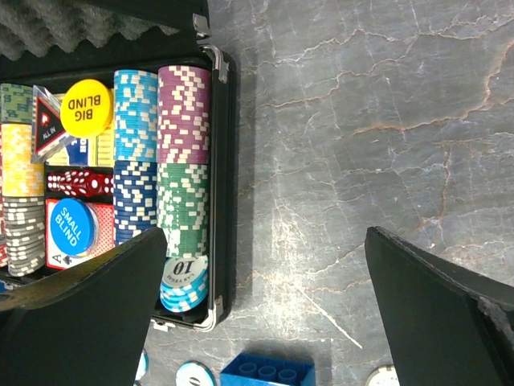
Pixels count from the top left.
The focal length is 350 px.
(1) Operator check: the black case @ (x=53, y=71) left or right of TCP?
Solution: Left
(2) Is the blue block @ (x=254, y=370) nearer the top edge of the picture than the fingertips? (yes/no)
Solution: No
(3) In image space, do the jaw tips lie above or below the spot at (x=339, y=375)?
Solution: Above
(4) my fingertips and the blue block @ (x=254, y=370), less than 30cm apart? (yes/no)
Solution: Yes
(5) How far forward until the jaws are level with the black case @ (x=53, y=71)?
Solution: Approx. 188mm
